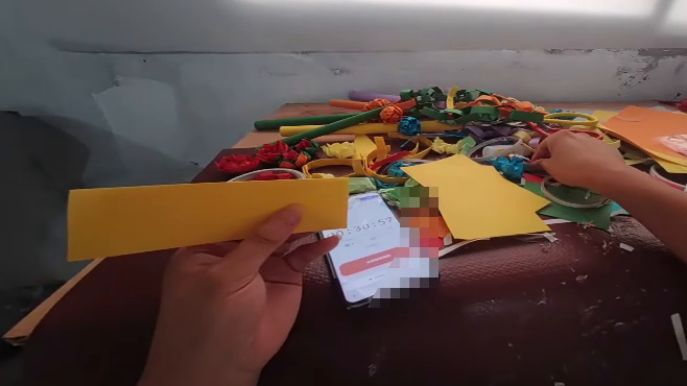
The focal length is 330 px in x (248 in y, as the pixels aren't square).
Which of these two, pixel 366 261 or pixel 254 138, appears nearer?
pixel 366 261

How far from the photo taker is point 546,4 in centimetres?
51.1

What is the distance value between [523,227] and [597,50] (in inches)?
26.77

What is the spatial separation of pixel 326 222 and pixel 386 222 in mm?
88

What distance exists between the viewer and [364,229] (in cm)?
34.1

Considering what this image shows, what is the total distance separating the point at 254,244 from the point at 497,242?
19.9 centimetres

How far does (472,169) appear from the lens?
0.39 meters

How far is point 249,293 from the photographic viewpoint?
0.24 metres

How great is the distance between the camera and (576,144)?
29.1cm

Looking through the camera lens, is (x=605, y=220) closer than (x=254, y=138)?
Yes

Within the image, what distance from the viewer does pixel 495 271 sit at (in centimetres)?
27.5

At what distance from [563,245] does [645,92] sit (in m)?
0.78

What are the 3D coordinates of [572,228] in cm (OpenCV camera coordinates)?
(22.3, 5.4, 29.4)

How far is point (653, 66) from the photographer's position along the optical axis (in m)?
0.57

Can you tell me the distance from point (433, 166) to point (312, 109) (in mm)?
402

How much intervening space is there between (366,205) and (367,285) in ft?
0.39

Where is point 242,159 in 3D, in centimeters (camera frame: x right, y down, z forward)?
(-12.1, -6.0, 47.6)

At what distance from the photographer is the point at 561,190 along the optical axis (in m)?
0.35

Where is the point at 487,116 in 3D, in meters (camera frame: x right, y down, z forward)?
(0.211, -0.149, 0.453)

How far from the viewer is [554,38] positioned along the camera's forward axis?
0.57m
